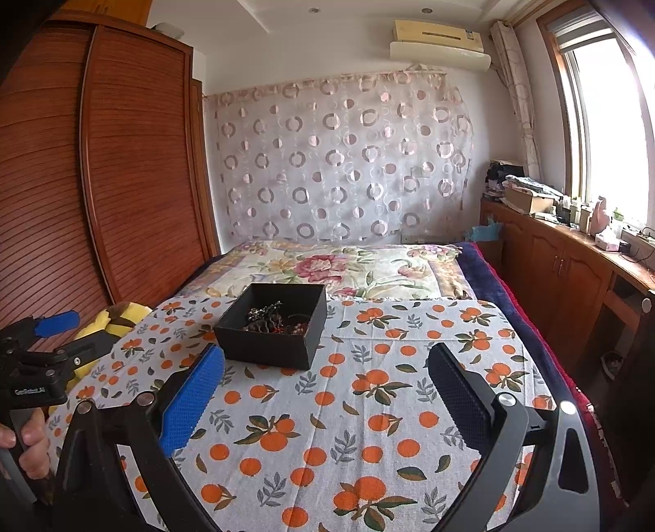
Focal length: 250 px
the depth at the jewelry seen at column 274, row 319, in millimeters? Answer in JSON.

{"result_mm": 369}

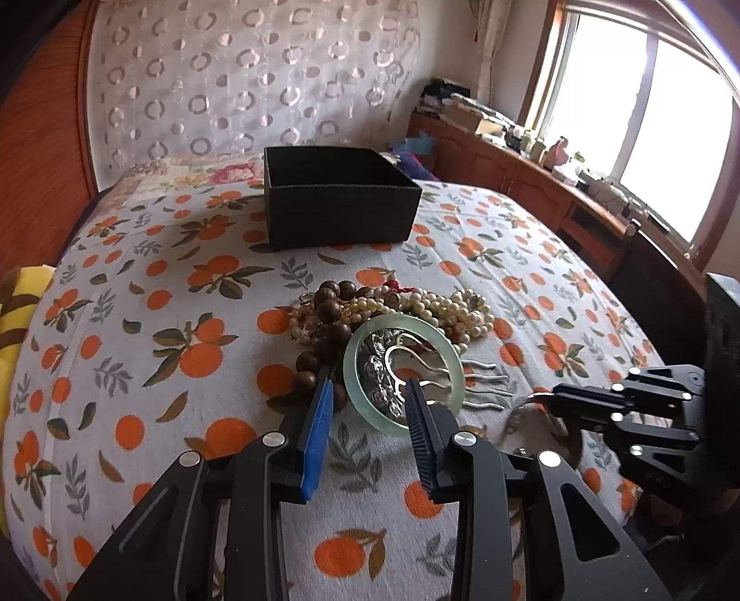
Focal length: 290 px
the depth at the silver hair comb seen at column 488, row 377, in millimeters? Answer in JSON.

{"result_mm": 173}

